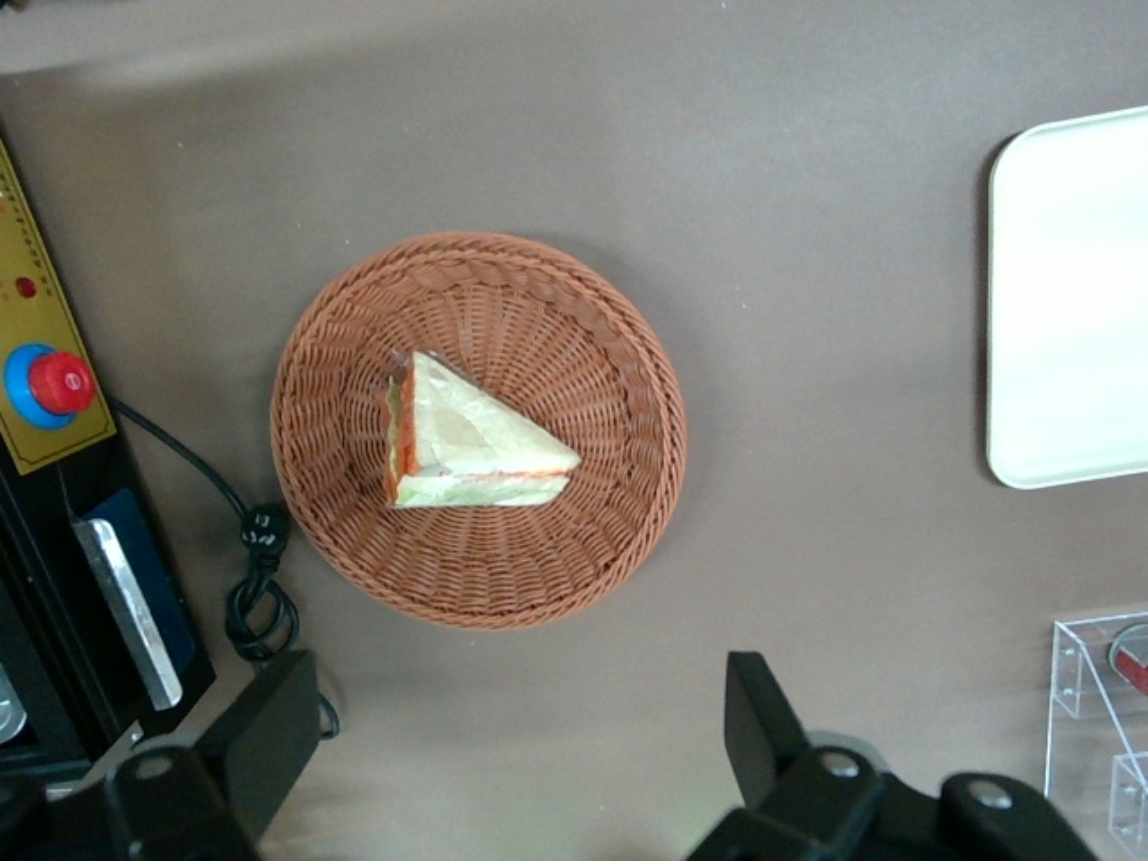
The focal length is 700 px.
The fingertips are 0.38 metres off the table.
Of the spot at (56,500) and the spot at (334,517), the spot at (56,500) is higher.
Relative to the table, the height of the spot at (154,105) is 0.00 metres.
